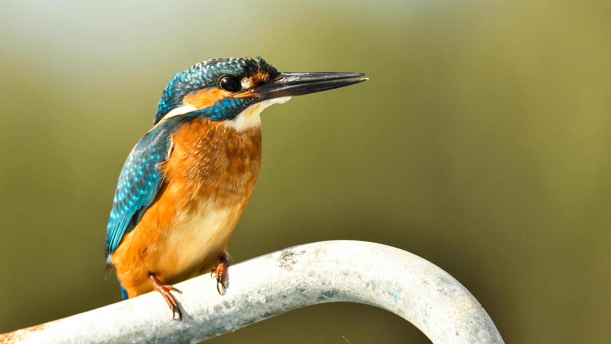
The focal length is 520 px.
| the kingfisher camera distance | 19.0 centimetres |
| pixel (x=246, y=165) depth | 20.0 centimetres |
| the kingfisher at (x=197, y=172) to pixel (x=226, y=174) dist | 1.1 centimetres |
